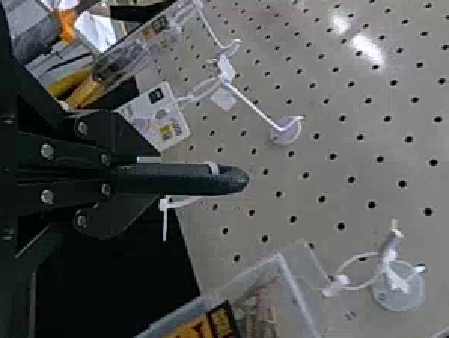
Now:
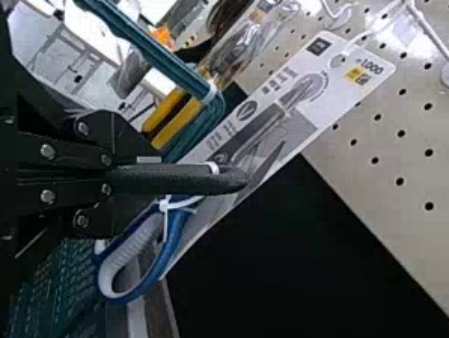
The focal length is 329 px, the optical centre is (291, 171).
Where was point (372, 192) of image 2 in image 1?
[196, 210]
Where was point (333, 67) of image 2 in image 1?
[157, 118]
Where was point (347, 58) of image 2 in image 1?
[167, 114]
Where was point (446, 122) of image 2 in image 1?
[259, 168]
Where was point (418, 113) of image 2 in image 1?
[245, 155]
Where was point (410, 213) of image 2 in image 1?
[213, 233]
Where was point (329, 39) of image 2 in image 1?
[164, 92]
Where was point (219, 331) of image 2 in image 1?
[68, 300]
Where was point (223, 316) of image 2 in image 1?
[75, 288]
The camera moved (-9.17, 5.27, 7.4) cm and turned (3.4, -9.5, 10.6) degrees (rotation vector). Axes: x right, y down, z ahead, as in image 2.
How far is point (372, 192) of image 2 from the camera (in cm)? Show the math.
Same point in image 1: (196, 210)
Lens distortion: small
Corrected for the turn = (196, 210) rotated by (-3.4, 9.5, -10.6) degrees = (262, 240)
Parallax in x = 262 - 372 = -110 px
Pixels from centre = 262 - 291 = -29 px
Depth = (focal length * move right - pixels from centre * move ahead) / parallax = (329 * (-9.17) - (-29) * 7.4) / (-110) = (-3016.93 - (-214.6)) / (-110) = -2802.33 / (-110) = 25.5 cm
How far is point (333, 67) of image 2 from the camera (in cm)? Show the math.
Same point in image 1: (157, 118)
Lens distortion: small
Corrected for the turn = (157, 118) rotated by (-3.4, 9.5, -10.6) degrees = (212, 159)
Parallax in x = 212 - 333 = -121 px
Pixels from centre = 212 - 291 = -79 px
Depth = (focal length * move right - pixels from centre * move ahead) / parallax = (329 * (-9.17) - (-79) * 7.4) / (-121) = (-3016.93 - (-584.6)) / (-121) = -2432.33 / (-121) = 20.1 cm
